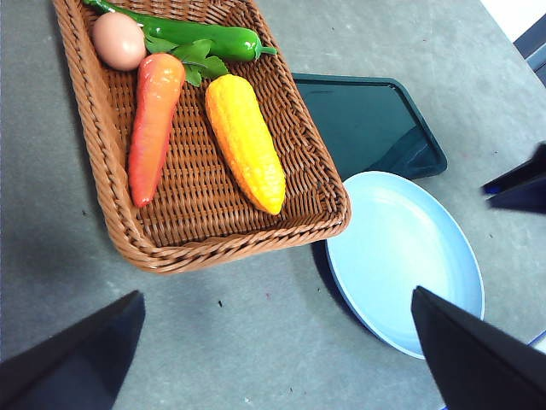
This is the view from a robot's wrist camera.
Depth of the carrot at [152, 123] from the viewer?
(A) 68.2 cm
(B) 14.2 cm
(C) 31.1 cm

(C)

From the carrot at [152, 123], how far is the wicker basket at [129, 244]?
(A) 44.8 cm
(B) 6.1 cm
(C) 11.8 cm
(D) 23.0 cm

(C)

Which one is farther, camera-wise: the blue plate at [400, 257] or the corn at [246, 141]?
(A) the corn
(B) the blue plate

(B)

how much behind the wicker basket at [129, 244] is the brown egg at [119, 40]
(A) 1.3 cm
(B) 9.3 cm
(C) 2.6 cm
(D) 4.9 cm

(B)

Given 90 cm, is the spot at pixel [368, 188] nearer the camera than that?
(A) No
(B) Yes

(B)

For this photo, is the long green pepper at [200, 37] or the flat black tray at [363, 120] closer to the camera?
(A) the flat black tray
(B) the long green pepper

(B)

